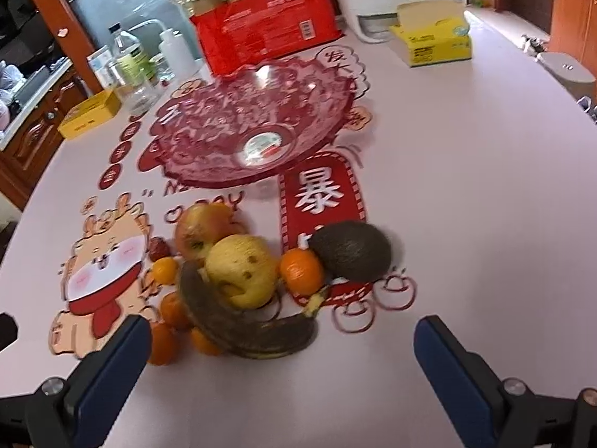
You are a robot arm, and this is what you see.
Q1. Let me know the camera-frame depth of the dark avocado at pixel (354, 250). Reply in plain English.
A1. I'd estimate 10.7 inches.

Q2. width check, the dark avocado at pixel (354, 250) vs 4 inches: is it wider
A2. no

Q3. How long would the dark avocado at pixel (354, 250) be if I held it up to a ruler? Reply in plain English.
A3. It measures roughly 3.1 inches.

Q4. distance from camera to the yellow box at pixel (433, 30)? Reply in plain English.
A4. 17.7 inches, roughly.

